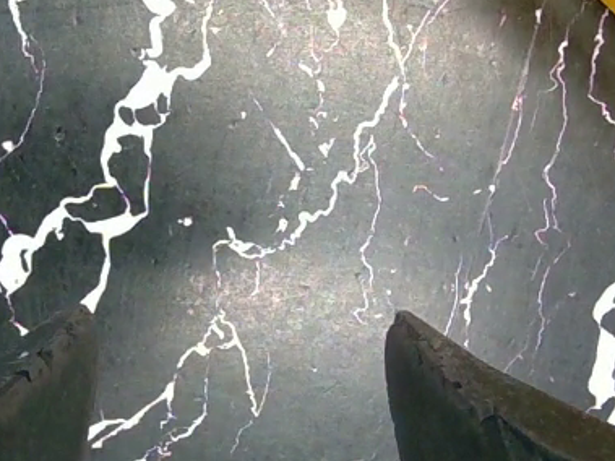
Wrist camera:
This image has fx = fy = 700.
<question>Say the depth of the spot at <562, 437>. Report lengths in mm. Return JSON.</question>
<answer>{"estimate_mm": 83}</answer>
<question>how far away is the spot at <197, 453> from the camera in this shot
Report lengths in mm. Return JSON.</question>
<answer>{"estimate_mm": 249}</answer>
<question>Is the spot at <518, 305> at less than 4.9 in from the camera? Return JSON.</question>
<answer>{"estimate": false}</answer>
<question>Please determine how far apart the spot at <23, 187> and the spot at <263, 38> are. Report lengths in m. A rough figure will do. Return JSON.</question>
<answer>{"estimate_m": 0.09}</answer>
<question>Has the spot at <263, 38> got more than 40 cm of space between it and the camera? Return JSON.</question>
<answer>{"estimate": false}</answer>
